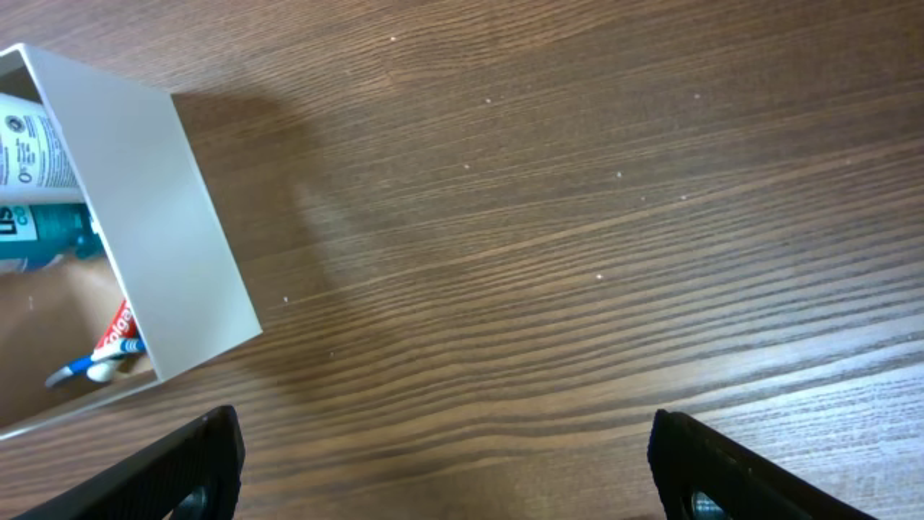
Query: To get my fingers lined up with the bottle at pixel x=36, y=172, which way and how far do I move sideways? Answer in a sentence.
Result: To be in line with the bottle at pixel x=36, y=172, the fingertips should slide 21.4cm to the left.
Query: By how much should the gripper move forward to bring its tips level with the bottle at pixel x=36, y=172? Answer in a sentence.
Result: The approach-axis offset between the TCP and the bottle at pixel x=36, y=172 is 15.9cm.
